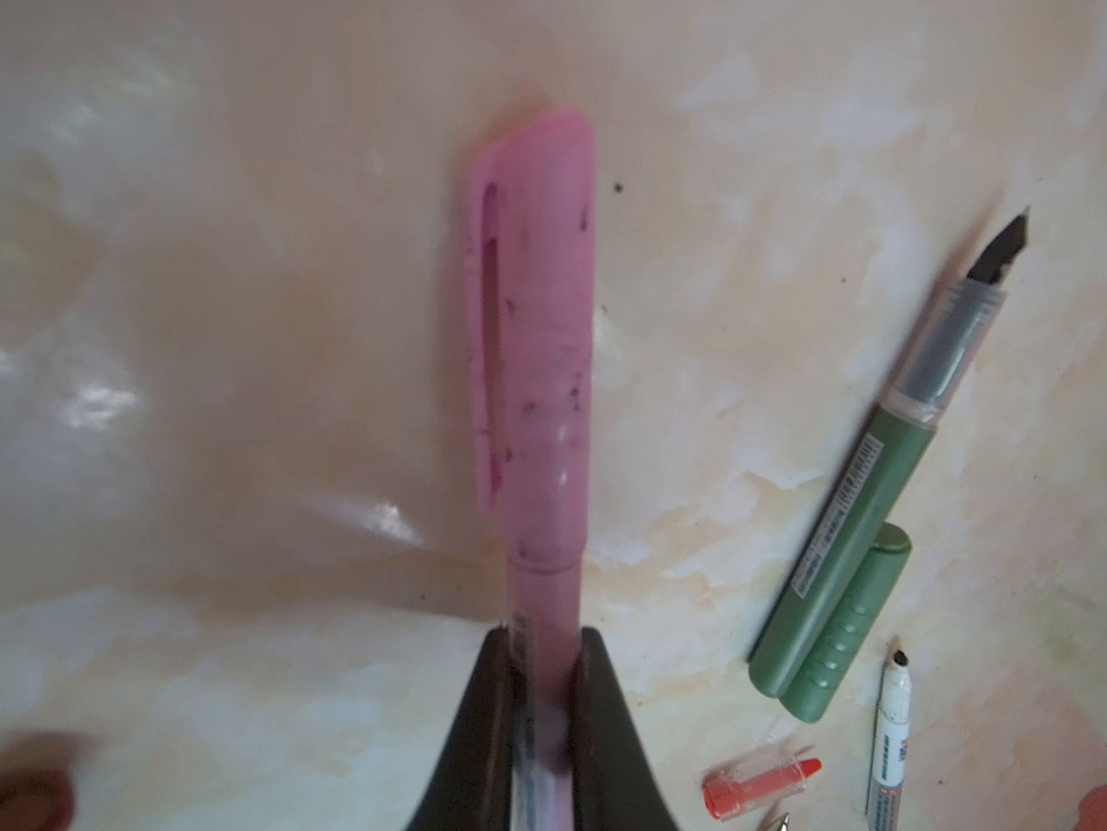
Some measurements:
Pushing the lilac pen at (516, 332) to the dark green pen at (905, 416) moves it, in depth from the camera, farther
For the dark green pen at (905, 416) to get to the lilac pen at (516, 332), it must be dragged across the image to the left.
